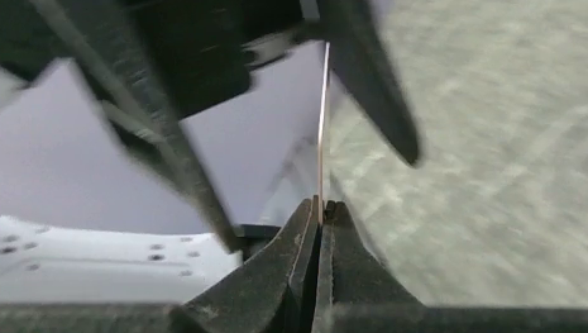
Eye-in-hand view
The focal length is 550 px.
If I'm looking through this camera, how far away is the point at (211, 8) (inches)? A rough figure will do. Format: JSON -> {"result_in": 8}
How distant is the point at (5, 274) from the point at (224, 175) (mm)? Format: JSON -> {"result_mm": 402}
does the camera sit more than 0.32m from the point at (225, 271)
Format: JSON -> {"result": true}
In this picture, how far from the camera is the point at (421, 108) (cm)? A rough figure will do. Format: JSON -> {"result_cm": 56}
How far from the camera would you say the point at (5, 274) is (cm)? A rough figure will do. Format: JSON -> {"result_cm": 41}
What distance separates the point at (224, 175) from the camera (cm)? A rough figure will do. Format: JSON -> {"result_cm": 79}
